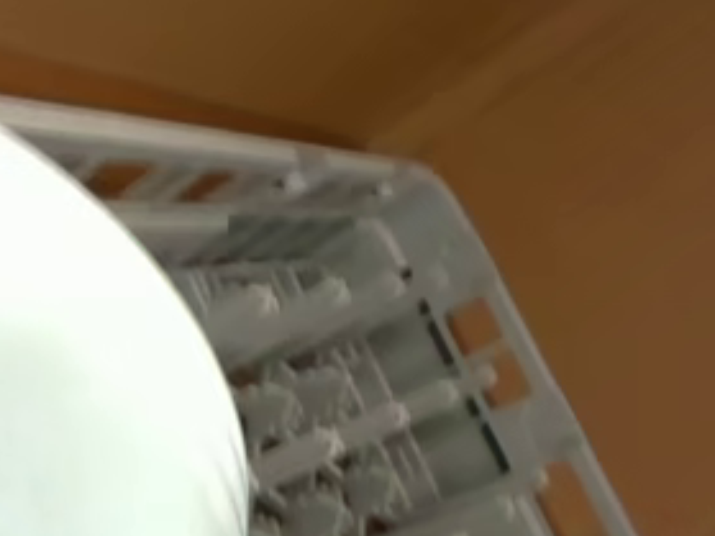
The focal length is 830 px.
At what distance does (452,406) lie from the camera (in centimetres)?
46.2

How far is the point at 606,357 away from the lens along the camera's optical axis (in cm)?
59.5

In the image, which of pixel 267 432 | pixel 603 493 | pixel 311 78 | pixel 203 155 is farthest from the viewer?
pixel 311 78

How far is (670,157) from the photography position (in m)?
0.595

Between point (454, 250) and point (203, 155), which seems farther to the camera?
point (454, 250)

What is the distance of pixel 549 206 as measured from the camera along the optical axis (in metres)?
0.625

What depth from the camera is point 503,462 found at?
1.500ft

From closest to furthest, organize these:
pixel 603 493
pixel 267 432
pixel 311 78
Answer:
1. pixel 267 432
2. pixel 603 493
3. pixel 311 78

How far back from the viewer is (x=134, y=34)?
1.333 ft

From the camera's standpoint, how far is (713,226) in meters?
0.579

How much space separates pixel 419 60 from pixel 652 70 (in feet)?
0.517

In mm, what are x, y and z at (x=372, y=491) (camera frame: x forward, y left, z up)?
(414, -6, -110)

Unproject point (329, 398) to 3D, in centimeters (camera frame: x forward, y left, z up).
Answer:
(41.1, 1.5, -6.5)

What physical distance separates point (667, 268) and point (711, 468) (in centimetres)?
13.0

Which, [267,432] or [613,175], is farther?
[613,175]

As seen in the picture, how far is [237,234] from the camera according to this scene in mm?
365

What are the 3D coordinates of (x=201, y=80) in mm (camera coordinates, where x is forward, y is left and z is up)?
(472, 90, 107)

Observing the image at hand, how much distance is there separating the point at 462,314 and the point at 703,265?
19.5 centimetres

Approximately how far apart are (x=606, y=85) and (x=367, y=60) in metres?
0.178

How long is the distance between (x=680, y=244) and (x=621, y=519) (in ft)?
0.726

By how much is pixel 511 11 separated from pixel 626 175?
0.447 ft

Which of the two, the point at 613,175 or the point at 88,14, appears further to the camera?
the point at 613,175

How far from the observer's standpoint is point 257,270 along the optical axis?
0.420 m
